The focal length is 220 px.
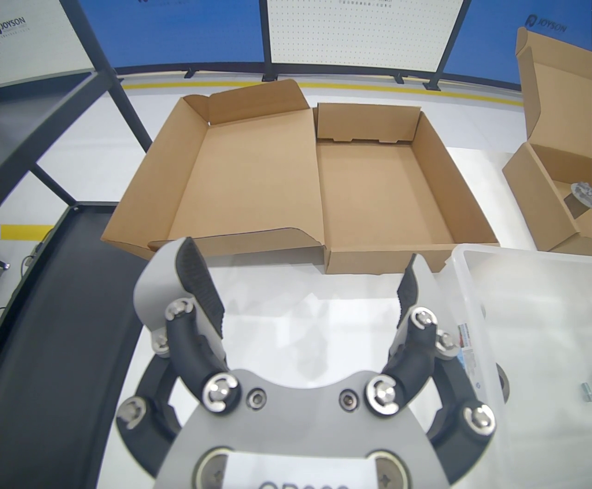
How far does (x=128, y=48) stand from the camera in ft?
4.592

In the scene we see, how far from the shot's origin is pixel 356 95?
56.84 inches

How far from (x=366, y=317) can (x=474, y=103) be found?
1876mm

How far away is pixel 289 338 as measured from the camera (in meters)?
0.261

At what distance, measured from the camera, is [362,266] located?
11.05 inches

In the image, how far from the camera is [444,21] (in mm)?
1232

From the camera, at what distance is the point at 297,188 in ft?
1.003

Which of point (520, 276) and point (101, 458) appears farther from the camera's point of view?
point (520, 276)

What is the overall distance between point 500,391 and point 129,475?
336mm

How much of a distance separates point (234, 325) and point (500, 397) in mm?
256

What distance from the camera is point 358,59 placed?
149.7cm

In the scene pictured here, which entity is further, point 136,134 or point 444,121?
point 444,121

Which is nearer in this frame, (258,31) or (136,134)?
(136,134)

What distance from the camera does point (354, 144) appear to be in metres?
0.448

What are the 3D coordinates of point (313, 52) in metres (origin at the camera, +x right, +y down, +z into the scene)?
(0.139, -1.355, 1.486)

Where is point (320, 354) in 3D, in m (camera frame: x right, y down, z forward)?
(0.032, 0.125, 0.253)

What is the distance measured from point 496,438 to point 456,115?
67.71 inches

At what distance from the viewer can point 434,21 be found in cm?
123.9

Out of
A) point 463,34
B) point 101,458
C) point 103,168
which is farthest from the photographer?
point 463,34

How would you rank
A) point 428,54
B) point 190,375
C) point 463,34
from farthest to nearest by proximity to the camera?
point 428,54
point 463,34
point 190,375

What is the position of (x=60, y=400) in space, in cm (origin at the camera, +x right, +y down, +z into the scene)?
(-26.9, 17.9, 22.8)

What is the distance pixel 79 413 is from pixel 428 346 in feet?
1.172

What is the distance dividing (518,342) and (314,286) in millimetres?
272
